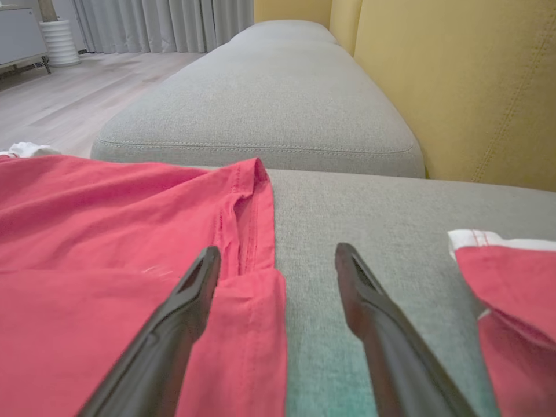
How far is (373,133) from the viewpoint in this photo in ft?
1.46

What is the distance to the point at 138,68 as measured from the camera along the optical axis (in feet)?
8.38

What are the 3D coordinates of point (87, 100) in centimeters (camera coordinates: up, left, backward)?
(67.1, 118.5, -178.1)

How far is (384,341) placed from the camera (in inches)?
2.64

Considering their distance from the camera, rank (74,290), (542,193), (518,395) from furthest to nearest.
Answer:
1. (542,193)
2. (74,290)
3. (518,395)

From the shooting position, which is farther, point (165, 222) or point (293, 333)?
point (165, 222)

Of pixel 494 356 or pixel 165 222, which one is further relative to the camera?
pixel 165 222

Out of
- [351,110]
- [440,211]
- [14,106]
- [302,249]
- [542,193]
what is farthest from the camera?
[14,106]

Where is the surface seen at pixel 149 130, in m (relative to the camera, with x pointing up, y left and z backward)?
(0.120, 0.197, -0.444)

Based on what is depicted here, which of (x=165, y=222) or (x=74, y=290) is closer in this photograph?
(x=74, y=290)

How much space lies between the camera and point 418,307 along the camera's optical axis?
0.14 meters

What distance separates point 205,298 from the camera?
8.5cm

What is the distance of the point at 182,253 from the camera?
164 mm

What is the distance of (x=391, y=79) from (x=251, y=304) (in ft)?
2.41

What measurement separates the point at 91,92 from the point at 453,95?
2228 mm

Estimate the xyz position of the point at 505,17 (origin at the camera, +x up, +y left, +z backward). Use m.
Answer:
(0.221, -0.263, -0.336)

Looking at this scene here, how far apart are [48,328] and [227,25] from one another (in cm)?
363.6

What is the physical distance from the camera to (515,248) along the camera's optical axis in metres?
0.14

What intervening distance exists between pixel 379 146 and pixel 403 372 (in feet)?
1.34

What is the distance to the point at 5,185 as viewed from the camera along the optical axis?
0.20 meters

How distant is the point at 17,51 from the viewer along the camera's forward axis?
6.831ft

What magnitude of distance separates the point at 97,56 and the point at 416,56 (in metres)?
3.67
